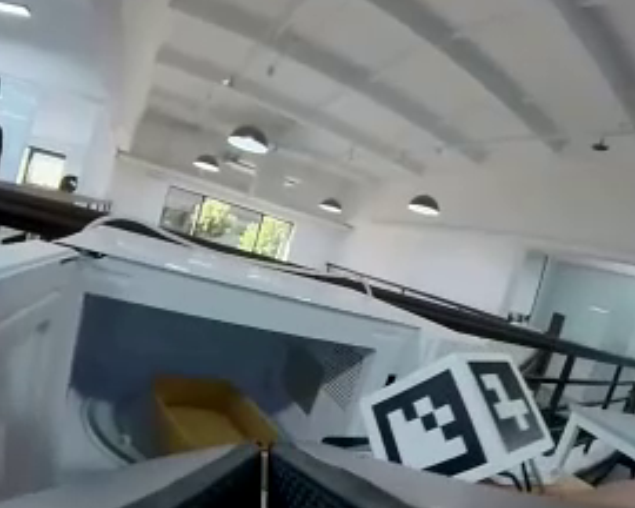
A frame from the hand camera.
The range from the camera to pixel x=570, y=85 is 142 inches.
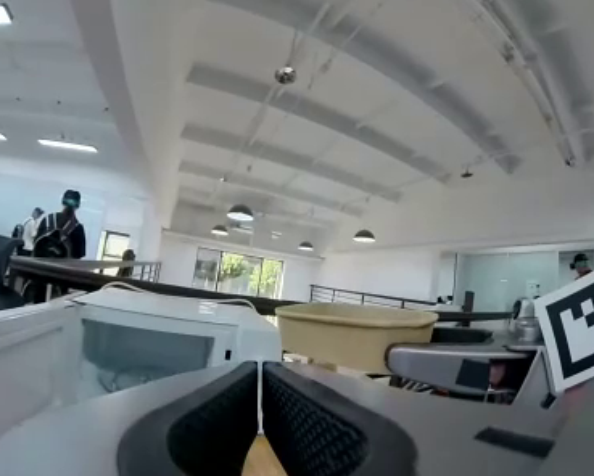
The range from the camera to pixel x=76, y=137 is 143 inches.
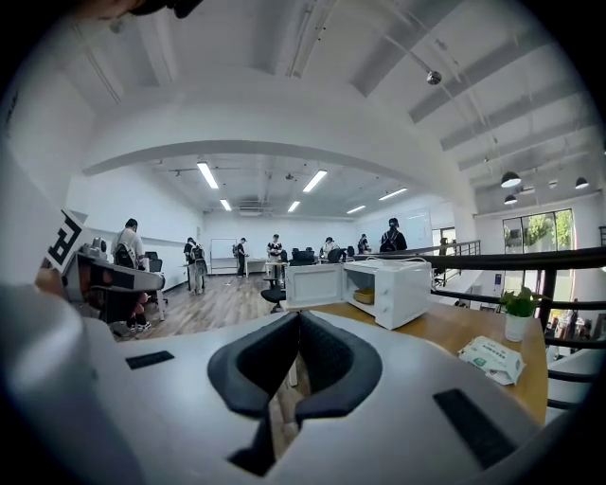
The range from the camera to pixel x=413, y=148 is 79 inches.
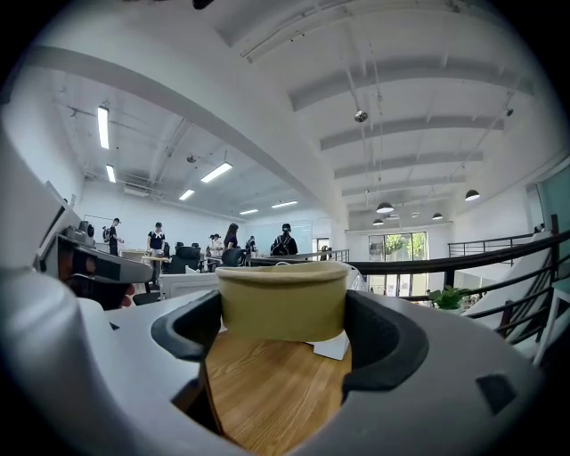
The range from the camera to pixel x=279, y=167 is 68 inches.
